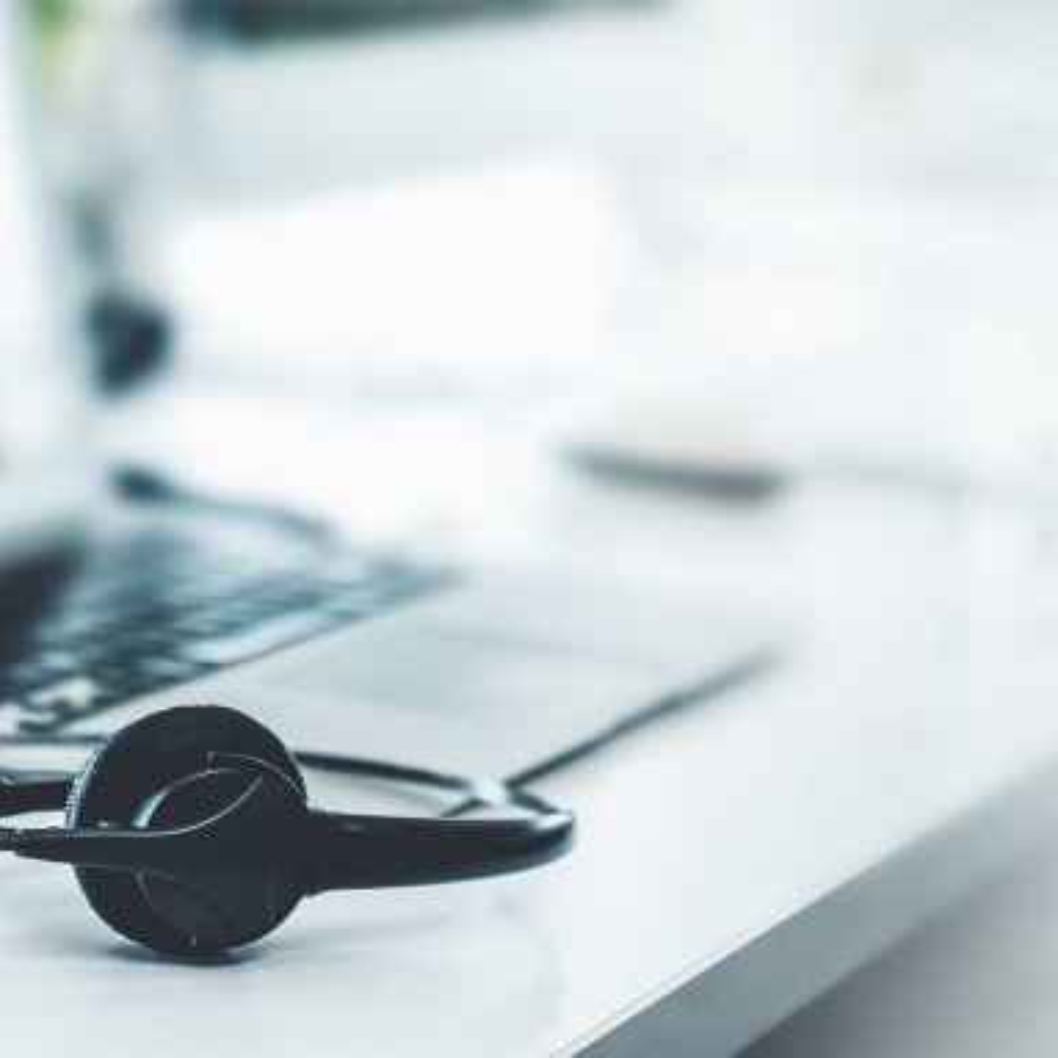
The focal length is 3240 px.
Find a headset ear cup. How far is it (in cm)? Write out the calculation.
Position in the image: (145, 780)
Edges: (95, 910), (211, 705)
Size in the image = sqrt((211 - 95)^2 + (910 - 705)^2) = 236 px
Real size ≈ 5.3 cm
Depth = focal length * real size / size in the image = 3240 * 5.3 / 236 = 72.8 cm
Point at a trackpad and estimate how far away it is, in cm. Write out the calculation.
Position in the image: (479, 694)
Edges: (272, 680), (658, 703)
Size in the image = sqrt((658 - 272)^2 + (703 - 680)^2) = 387 px
Real size ≈ 10.8 cm
Depth = focal length * real size / size in the image = 3240 * 10.8 / 387 = 90.4 cm
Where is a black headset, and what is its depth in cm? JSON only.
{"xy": [122, 835], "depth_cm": 71.1}
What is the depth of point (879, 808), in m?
0.836
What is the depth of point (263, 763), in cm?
73.3
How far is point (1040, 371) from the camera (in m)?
1.216
